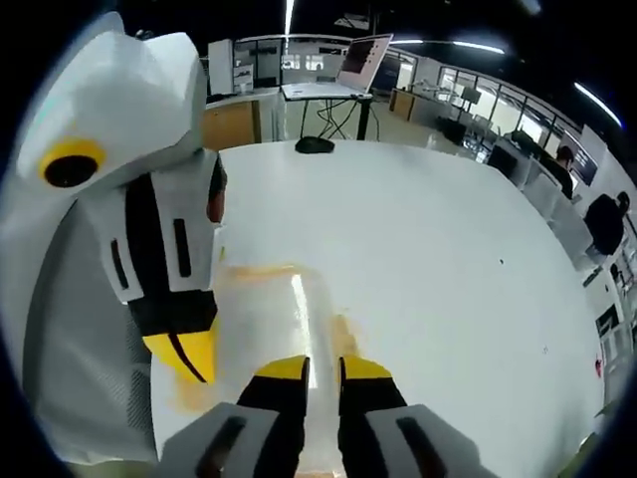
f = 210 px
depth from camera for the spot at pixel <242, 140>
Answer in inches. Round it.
61 in or so.
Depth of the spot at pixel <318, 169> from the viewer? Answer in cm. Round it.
Approximately 44 cm.
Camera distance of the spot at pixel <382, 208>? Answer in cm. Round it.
About 36 cm.
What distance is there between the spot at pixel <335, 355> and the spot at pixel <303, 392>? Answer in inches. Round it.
Estimated: 6 in.
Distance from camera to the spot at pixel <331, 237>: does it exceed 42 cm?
No
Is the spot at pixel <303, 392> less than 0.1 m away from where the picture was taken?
Yes
